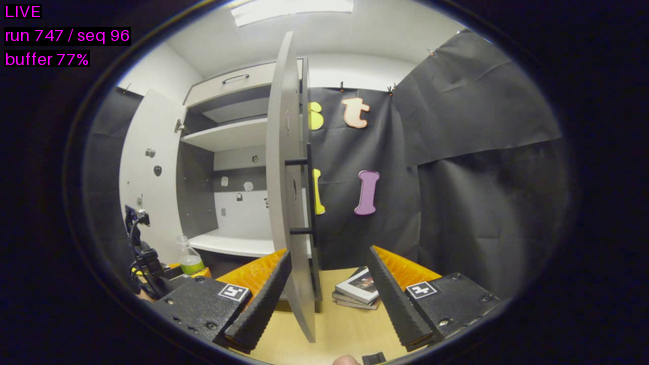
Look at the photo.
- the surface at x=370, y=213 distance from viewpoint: 93.4 cm
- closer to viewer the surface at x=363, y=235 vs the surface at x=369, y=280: The surface at x=369, y=280
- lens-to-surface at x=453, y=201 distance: 54.7 cm
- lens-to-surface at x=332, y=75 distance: 100.9 cm
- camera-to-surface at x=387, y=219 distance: 92.9 cm
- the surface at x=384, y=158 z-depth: 95.0 cm
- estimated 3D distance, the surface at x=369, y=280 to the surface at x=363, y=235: 40.0 cm
